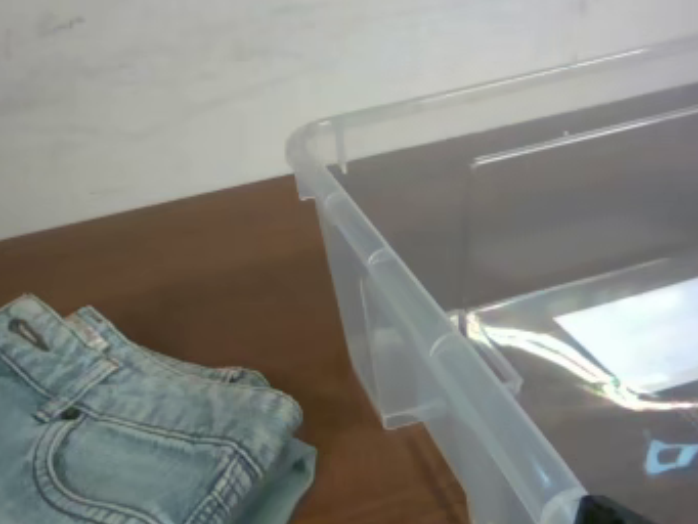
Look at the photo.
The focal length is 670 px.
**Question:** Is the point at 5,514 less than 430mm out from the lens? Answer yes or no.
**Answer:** yes

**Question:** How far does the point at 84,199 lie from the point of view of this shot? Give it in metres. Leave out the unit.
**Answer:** 0.597

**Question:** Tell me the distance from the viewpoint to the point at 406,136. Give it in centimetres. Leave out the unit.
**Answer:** 35.4

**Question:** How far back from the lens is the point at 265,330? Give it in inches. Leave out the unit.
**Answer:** 16.8

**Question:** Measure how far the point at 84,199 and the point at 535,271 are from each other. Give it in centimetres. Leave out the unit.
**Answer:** 40.3

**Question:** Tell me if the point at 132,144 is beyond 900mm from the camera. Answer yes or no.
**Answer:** no

